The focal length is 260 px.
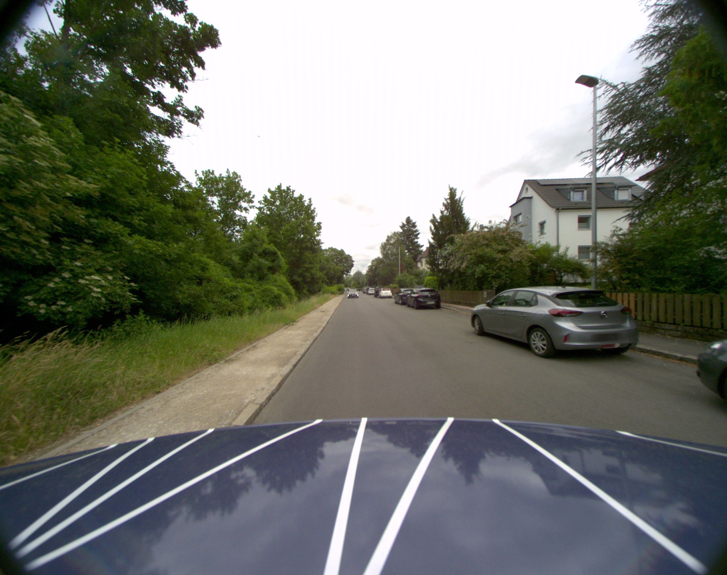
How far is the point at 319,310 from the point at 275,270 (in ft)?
16.2

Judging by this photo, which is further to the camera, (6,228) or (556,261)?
(556,261)

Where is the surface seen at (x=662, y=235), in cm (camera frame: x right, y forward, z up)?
(935, 803, 171)

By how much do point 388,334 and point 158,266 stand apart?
23.4ft

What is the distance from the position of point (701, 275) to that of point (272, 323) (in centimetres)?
1361

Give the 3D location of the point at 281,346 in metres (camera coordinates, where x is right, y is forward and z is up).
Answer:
(-2.39, 7.30, -1.61)

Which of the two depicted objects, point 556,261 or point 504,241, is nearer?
point 504,241

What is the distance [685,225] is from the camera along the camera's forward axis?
636 cm

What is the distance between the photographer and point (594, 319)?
182 inches

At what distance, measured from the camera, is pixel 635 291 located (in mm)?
7152

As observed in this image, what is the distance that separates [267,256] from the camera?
66.0 feet

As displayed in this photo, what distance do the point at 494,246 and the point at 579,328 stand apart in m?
11.1

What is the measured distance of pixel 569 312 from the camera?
15.7 feet

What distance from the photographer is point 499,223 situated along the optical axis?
16351mm

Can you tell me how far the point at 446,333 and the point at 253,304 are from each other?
426 inches

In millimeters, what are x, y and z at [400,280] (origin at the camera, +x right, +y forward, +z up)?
(5251, 37925, 1534)

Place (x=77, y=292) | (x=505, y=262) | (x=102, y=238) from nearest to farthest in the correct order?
(x=77, y=292) < (x=102, y=238) < (x=505, y=262)

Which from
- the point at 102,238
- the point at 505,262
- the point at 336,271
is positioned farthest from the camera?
the point at 336,271

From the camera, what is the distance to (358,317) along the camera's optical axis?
47.3 ft

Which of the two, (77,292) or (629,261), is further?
(629,261)

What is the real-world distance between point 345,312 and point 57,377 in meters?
14.6

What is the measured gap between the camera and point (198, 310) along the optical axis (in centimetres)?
954

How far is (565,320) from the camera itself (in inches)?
187
